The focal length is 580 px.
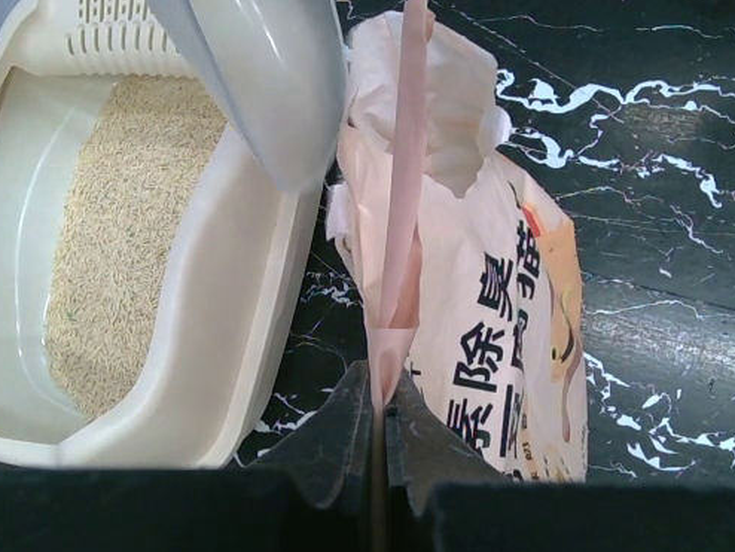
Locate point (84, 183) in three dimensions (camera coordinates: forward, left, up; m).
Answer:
(0.513, 0.246, 0.080)

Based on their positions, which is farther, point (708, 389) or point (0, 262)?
point (0, 262)

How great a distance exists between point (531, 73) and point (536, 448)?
0.295 meters

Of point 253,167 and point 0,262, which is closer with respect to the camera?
point 253,167

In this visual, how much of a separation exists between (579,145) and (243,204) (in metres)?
0.233

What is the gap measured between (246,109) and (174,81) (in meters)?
0.364

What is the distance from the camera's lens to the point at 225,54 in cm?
18.1

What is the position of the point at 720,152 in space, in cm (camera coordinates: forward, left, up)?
(37.3, -23.1, 8.1)

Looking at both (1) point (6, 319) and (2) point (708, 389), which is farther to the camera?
(1) point (6, 319)

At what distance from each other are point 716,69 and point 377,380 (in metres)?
0.385

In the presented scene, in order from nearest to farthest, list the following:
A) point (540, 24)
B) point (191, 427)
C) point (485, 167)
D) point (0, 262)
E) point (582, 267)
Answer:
point (485, 167)
point (191, 427)
point (582, 267)
point (540, 24)
point (0, 262)

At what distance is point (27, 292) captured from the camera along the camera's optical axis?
50.4 cm

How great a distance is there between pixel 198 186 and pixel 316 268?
0.140 metres

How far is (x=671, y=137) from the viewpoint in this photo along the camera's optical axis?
0.384m

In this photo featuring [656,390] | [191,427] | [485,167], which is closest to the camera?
[485,167]

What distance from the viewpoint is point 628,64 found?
40.2cm

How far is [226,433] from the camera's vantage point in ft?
1.165

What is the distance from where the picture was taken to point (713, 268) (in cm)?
36.2

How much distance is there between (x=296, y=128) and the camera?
0.696 feet

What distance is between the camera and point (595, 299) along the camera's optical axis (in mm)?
380

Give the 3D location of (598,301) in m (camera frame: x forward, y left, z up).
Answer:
(0.380, -0.154, -0.017)

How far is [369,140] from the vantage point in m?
0.145

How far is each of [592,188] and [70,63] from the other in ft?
1.296
